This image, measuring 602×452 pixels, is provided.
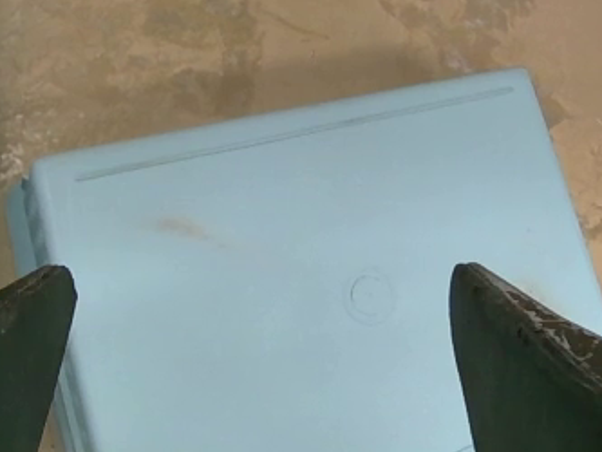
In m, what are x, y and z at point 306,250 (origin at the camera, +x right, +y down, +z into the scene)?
(0.002, 0.011, 0.325)

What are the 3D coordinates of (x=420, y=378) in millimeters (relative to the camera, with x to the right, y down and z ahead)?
(55, 70, 335)

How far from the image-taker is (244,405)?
306 mm

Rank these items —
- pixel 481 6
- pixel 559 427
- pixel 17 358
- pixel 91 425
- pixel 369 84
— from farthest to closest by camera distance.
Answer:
pixel 481 6
pixel 369 84
pixel 91 425
pixel 17 358
pixel 559 427

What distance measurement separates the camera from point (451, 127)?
362 millimetres

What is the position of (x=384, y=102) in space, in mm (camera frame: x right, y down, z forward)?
(42, -63, 352)

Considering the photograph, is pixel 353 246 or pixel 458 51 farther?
pixel 458 51

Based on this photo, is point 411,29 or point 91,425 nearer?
point 91,425

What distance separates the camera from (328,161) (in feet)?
1.10

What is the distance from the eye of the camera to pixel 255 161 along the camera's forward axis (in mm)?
323

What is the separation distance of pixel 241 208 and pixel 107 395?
3.76 inches

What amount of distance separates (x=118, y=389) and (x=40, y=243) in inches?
2.75

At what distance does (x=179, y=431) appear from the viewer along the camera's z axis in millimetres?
296

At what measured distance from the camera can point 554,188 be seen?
378mm

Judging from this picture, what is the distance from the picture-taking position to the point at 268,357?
31.3 cm

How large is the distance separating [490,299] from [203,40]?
0.33 m

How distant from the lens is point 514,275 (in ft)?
1.18

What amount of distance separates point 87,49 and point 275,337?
0.20 m

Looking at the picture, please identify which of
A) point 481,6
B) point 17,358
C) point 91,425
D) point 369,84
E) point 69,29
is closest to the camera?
point 17,358

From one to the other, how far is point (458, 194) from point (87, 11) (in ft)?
0.76

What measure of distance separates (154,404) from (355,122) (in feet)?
0.52

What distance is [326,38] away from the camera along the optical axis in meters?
0.44

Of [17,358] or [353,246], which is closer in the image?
[17,358]
